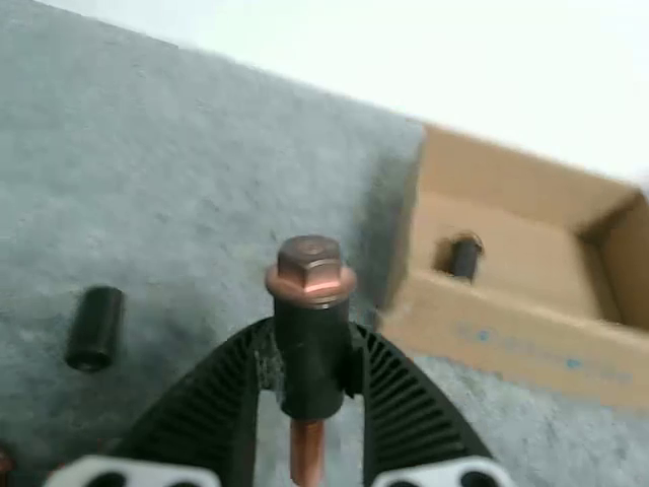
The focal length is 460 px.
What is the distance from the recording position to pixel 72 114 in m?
0.314

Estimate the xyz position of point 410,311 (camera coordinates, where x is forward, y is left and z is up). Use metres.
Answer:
(0.210, -0.034, -0.031)

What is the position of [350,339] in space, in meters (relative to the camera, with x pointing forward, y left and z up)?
(0.115, -0.003, -0.024)

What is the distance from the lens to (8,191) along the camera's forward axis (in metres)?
0.249

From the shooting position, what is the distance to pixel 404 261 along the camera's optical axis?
21.6 cm

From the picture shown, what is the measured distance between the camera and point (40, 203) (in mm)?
247

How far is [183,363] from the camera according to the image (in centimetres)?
19.7

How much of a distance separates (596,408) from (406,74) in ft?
0.999

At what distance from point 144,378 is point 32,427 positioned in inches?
1.60

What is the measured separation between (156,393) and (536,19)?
1.268 ft

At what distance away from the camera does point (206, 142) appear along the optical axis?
324mm

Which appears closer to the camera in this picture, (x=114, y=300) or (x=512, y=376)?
(x=114, y=300)

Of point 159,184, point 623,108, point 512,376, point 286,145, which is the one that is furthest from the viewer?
point 623,108

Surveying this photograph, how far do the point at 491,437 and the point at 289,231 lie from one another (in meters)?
0.152

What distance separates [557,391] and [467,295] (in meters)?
0.082

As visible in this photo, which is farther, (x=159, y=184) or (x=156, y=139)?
(x=156, y=139)

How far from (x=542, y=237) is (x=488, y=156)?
0.071 m

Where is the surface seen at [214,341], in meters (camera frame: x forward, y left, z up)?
(0.208, 0.056, -0.044)

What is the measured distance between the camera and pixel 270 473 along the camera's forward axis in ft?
0.566

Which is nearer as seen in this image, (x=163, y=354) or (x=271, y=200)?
(x=163, y=354)

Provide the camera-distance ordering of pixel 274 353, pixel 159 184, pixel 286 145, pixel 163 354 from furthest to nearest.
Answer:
pixel 286 145 > pixel 159 184 > pixel 163 354 > pixel 274 353

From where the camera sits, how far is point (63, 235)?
0.768 feet

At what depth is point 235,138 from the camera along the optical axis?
336 millimetres
